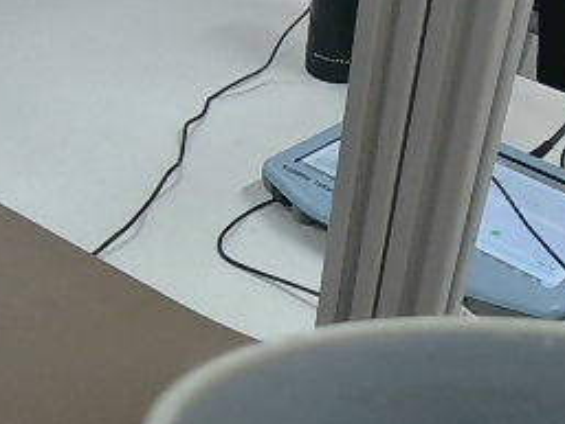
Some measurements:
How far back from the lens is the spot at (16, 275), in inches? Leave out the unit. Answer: 23.9
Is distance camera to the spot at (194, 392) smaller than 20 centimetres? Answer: yes
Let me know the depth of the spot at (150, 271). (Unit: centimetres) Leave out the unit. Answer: 79.7
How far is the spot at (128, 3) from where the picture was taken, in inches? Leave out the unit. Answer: 48.9
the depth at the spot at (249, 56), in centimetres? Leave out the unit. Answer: 115.2
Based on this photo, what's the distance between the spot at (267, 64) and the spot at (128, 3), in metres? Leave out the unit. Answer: 0.214
